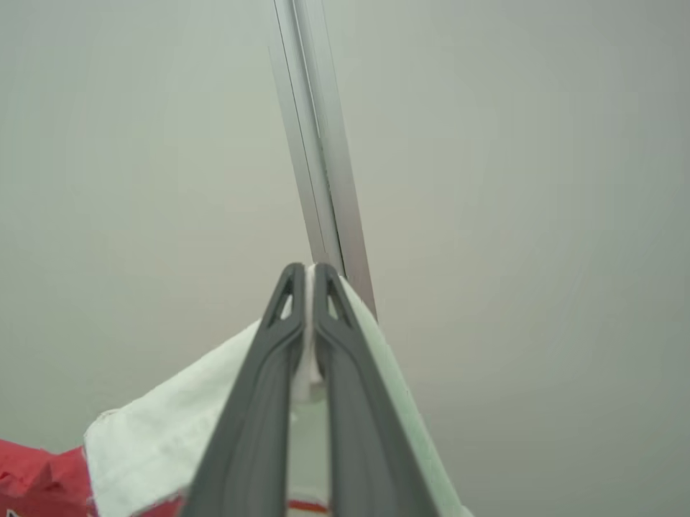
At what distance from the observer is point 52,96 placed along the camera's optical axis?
0.498m

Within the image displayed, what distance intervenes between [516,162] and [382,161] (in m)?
0.144

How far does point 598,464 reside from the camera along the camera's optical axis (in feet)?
1.416

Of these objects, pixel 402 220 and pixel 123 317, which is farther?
pixel 123 317

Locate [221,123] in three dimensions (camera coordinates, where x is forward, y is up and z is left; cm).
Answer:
(45.6, 18.1, 16.6)

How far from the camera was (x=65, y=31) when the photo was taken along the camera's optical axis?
0.473 meters

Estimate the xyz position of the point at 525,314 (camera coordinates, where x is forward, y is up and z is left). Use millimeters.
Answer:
(419, -64, -206)

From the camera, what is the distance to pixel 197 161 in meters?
0.473

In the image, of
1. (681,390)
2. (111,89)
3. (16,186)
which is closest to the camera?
(681,390)

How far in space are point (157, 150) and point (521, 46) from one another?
0.468 meters

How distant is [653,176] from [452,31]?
0.831 ft

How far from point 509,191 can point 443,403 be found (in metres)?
0.271

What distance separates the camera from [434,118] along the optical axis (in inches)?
15.79

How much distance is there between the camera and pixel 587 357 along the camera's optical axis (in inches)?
16.22

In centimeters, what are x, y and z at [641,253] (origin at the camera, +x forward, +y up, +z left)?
(38.2, 0.5, -30.8)

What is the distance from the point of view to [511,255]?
0.411 metres

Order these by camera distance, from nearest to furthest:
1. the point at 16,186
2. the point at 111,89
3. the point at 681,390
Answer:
the point at 681,390
the point at 111,89
the point at 16,186

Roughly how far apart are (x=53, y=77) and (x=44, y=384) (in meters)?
0.559

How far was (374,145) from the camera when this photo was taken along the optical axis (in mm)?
421

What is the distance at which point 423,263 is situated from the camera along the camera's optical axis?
43.4 centimetres

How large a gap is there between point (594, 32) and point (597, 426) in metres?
0.426

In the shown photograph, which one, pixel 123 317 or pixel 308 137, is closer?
pixel 308 137
